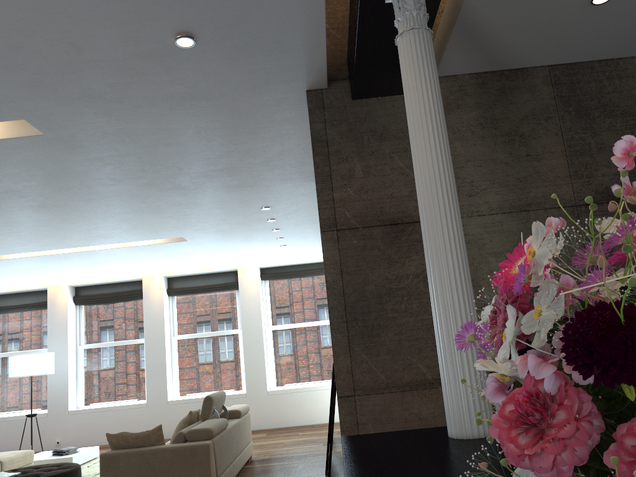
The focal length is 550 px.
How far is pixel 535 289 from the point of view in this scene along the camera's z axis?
3.35m

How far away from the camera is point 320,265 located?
35.5ft

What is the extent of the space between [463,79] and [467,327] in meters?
3.26

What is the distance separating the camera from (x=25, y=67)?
10.0 feet

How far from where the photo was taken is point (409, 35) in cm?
235

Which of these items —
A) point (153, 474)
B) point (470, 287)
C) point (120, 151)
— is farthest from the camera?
point (153, 474)

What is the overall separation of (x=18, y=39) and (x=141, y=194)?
2.77 meters

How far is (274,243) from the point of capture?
28.2ft

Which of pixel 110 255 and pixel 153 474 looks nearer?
pixel 153 474

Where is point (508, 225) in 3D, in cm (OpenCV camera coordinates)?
(119, -8, 343)

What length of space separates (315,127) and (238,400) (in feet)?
25.0

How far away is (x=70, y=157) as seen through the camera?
4.38m

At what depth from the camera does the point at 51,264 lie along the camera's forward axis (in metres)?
8.50

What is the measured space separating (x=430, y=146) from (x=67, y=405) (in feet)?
32.9

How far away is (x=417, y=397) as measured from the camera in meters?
3.25

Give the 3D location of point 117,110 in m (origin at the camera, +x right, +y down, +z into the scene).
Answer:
(-1.33, -0.85, 3.67)

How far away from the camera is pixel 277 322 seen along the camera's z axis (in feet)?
35.2

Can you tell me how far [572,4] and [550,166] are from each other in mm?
964

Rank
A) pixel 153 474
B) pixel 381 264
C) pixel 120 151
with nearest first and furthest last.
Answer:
pixel 381 264 < pixel 120 151 < pixel 153 474

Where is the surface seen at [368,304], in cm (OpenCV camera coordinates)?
(31, 40, 336)

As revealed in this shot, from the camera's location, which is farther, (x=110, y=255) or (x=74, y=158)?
(x=110, y=255)

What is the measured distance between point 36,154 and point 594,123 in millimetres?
4023

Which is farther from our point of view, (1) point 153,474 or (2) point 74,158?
(1) point 153,474
